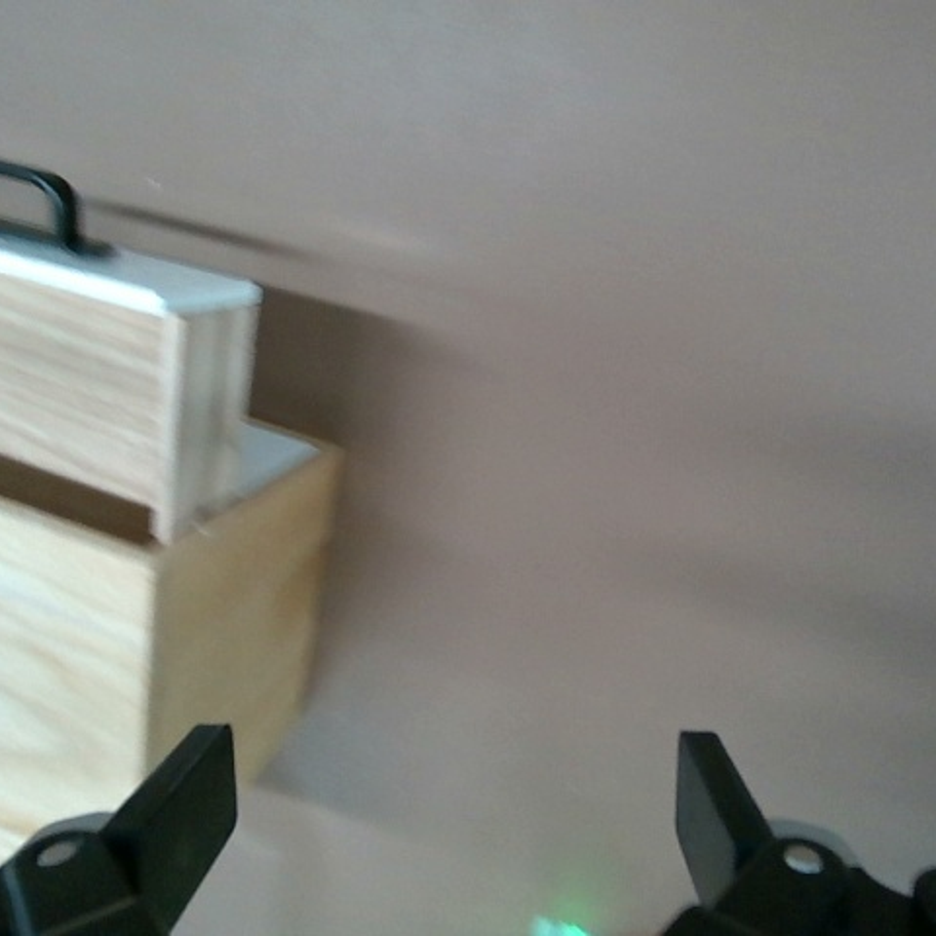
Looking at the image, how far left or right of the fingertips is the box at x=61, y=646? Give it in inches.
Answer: left by 8.6 inches
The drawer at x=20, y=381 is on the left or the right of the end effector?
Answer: left
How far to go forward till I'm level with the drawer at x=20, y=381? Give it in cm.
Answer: 28.7 centimeters
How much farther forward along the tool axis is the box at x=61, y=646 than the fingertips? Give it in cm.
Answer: 21.7 centimeters
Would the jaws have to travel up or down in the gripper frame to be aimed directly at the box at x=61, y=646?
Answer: down
